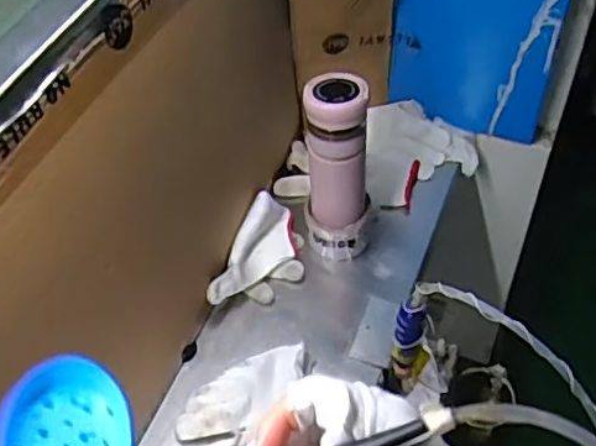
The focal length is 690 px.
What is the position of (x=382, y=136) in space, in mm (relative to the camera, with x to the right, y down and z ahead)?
(126, -128, 1023)

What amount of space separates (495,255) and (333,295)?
44.2 cm

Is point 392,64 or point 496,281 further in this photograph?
point 496,281

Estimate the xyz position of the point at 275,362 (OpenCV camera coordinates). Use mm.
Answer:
(-25, 154, 757)

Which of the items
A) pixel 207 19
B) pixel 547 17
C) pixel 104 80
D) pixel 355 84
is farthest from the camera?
pixel 547 17

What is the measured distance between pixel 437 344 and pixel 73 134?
19.99 inches

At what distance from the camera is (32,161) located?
18.93 inches

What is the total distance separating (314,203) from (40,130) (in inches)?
15.79

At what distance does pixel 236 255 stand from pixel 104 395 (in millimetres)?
398

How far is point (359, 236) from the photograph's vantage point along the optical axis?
0.866 metres

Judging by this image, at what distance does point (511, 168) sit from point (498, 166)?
0.060 feet

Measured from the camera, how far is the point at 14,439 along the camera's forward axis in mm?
402

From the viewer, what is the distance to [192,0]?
615 millimetres

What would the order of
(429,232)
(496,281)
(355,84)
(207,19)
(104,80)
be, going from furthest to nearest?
(496,281) → (429,232) → (355,84) → (207,19) → (104,80)

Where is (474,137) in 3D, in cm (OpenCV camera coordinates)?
(25.6, -12.4, 100.1)

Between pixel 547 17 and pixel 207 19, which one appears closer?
pixel 207 19

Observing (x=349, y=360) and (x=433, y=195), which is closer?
(x=349, y=360)

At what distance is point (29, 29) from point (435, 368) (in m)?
0.565

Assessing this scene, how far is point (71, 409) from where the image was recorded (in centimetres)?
43.7

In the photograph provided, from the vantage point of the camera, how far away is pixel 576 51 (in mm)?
871

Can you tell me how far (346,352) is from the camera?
2.583 ft

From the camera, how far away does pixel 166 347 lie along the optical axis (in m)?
0.755

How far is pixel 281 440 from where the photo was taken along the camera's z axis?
31.0 cm
